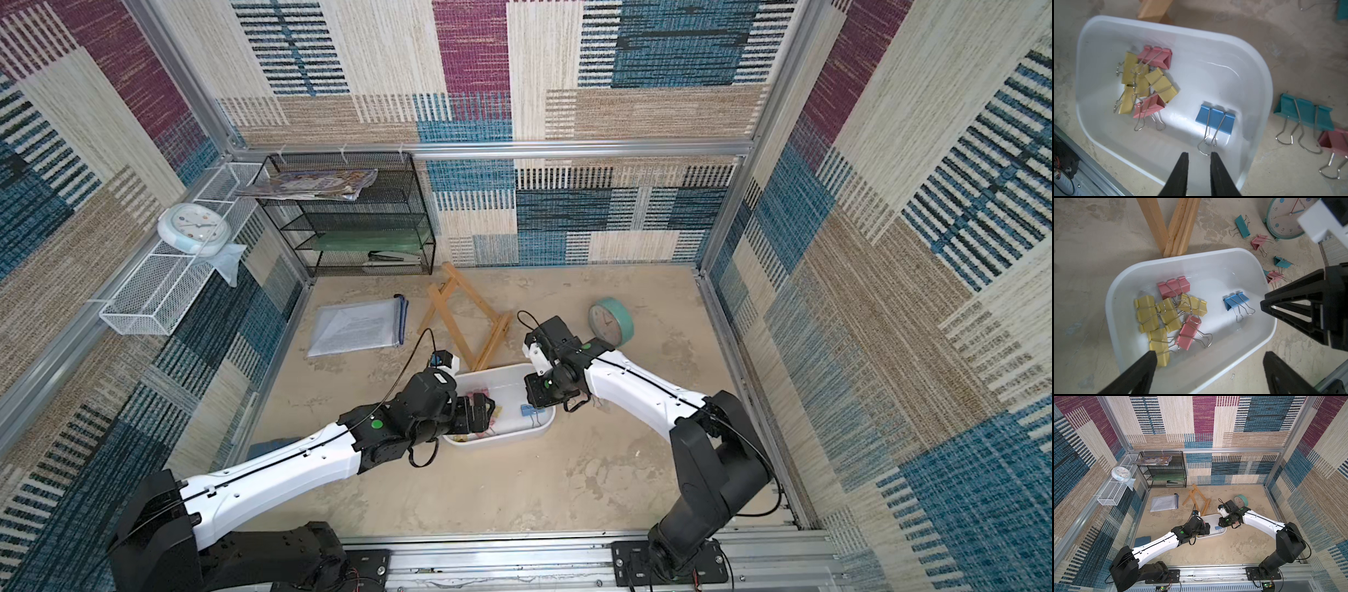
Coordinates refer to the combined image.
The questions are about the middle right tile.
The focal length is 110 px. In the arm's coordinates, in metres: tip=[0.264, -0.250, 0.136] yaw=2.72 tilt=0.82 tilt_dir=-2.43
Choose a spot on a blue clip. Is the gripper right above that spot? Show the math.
Blue clip: pixel (1235, 300)
Where the gripper would land: (1186, 340)
Error right in the image ≈ 0.104 m
Error up in the image ≈ 0.069 m
Image right, in the arm's axes = (cos(yaw), sin(yaw)) = (cos(2.72), sin(2.72)) = (-0.912, 0.409)
Image up, in the arm's axes = (-sin(yaw), cos(yaw)) = (-0.409, -0.912)
Move = error right × image right + error up × image up = 0.104 × (-0.912, 0.409) + 0.069 × (-0.409, -0.912) = (-0.123, -0.020) m
Target = tip + move = (0.264, -0.250) + (-0.123, -0.020) = (0.141, -0.270) m
Length of the move = √((-0.123)² + (-0.020)²) = 0.125 m
Lined up (within 0.02 m)? 0.125 ≥ 0.02, so no
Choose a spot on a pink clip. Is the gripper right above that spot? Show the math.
Pink clip: pixel (1258, 242)
Where the gripper would land: (1186, 340)
Error right in the image ≈ 0.189 m
Error up in the image ≈ 0.231 m
Image right, in the arm's axes = (cos(yaw), sin(yaw)) = (cos(2.72), sin(2.72)) = (-0.912, 0.409)
Image up, in the arm's axes = (-sin(yaw), cos(yaw)) = (-0.409, -0.912)
Move = error right × image right + error up × image up = 0.189 × (-0.912, 0.409) + 0.231 × (-0.409, -0.912) = (-0.267, -0.133) m
Target = tip + move = (0.264, -0.250) + (-0.267, -0.133) = (-0.003, -0.383) m
Length of the move = √((-0.267)² + (-0.133)²) = 0.298 m
Lined up (within 0.02 m)? 0.298 ≥ 0.02, so no
